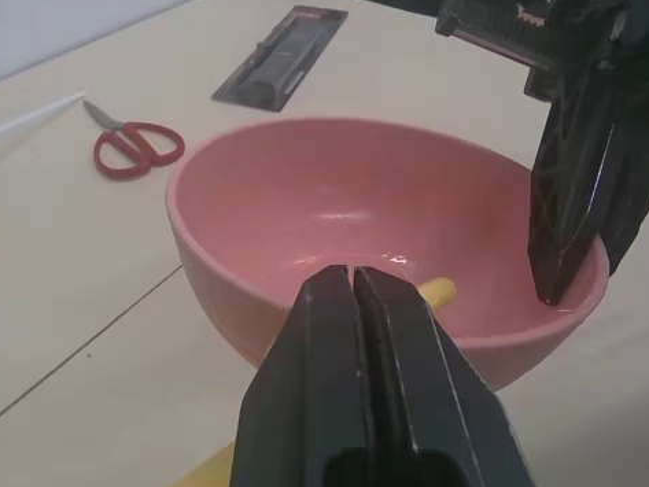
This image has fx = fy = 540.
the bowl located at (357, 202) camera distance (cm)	22
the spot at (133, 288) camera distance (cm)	38
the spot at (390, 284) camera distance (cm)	8
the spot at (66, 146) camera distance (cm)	50
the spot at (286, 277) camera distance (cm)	20
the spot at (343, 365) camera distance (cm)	6
